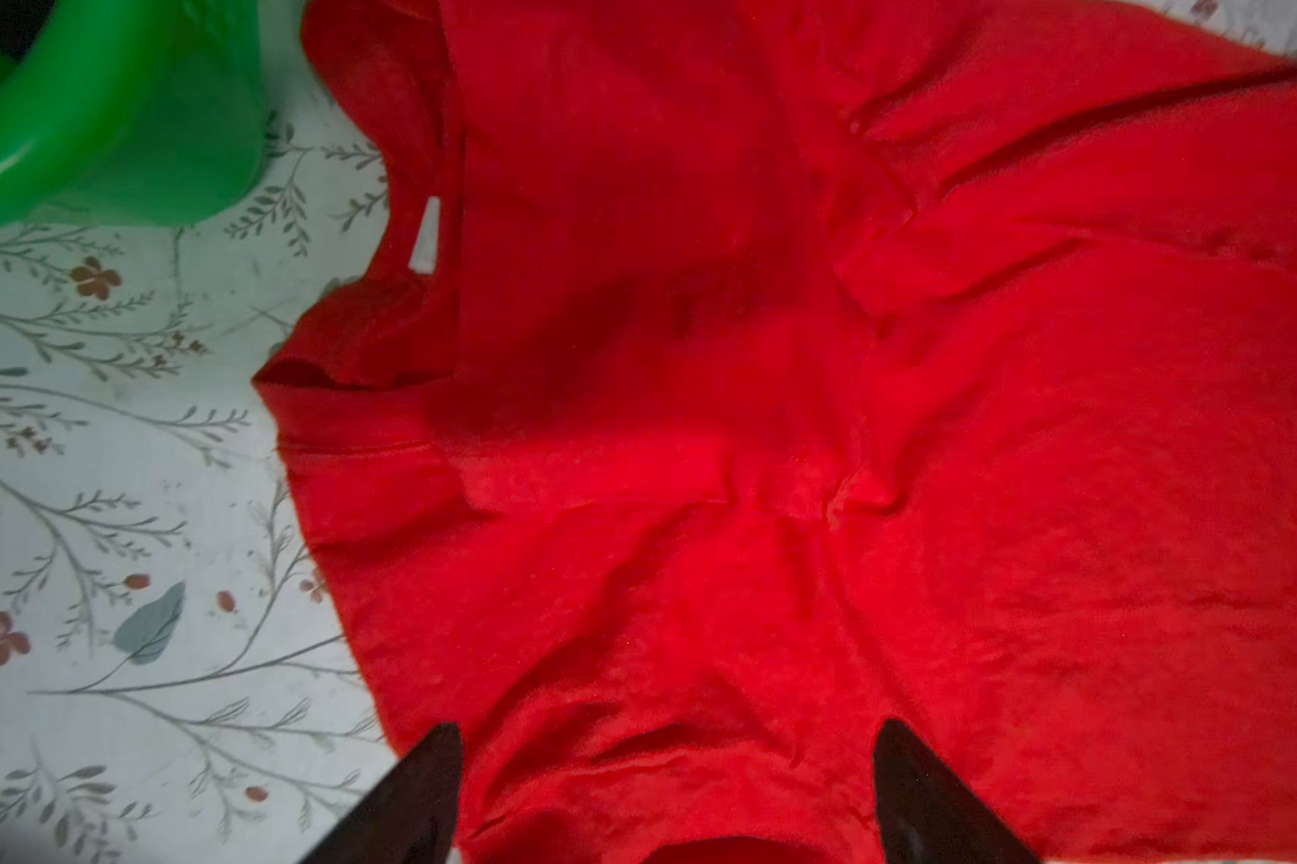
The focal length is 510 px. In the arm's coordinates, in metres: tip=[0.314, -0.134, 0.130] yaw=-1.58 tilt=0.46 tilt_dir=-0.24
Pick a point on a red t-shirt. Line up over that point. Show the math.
Red t-shirt: at (875, 392)
Where the gripper would land: (627, 588)
Error right in the image ≈ 0.102 m
Error up in the image ≈ 0.074 m
Image right, in the arm's axes = (cos(yaw), sin(yaw)) = (cos(-1.58), sin(-1.58)) = (-0.009, -1.000)
Image up, in the arm's axes = (-sin(yaw), cos(yaw)) = (1.000, -0.009)
Move = error right * image right + error up * image up = 0.102 * (-0.009, -1.000) + 0.074 * (1.000, -0.009) = (0.073, -0.103) m
Target = tip + move = (0.314, -0.134) + (0.073, -0.103) = (0.387, -0.237) m
Length of the move = sqrt(0.073^2 + (-0.103)^2) = 0.126 m
Lined up before moving (within 0.02 m)? 0.126 >= 0.02, so no
